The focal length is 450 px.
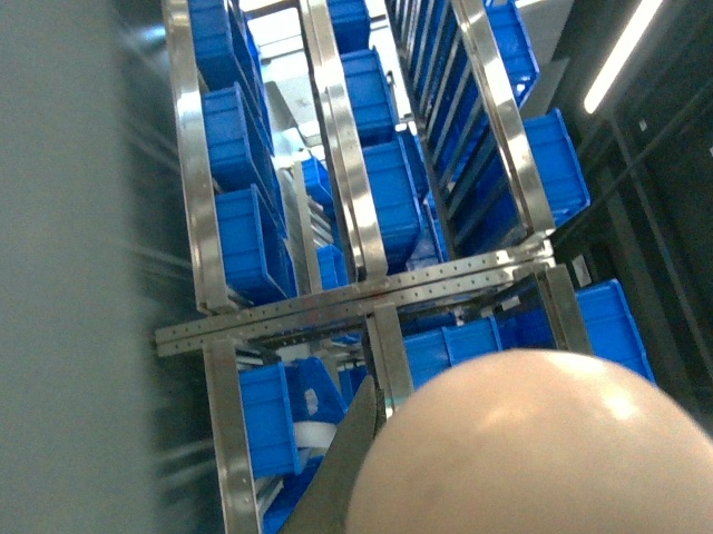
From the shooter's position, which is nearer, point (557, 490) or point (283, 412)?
point (557, 490)

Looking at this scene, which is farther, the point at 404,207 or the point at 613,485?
the point at 404,207

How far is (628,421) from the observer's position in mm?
67

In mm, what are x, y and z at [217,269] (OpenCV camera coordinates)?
(-482, -31, 1434)

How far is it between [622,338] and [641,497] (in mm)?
1550

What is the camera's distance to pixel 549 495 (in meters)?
0.062

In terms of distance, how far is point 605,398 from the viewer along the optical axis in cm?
7.0

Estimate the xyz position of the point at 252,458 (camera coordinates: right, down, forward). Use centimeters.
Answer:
(-35.0, 54.1, 134.7)

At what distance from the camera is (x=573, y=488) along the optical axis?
62 mm

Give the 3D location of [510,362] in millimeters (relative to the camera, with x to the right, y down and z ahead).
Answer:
(25, 15, 81)

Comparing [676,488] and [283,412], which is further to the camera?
[283,412]

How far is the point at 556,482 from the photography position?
0.062 meters

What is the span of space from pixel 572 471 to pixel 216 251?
1.476m

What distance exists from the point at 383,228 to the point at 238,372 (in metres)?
0.683

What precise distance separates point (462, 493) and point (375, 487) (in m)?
0.016

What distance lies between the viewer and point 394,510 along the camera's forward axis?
0.231 feet

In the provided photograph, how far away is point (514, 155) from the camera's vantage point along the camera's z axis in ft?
4.635

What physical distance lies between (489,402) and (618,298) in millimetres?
1659

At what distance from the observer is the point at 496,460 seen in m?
0.066

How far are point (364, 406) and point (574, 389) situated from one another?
0.042 meters

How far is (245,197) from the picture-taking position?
1521 millimetres
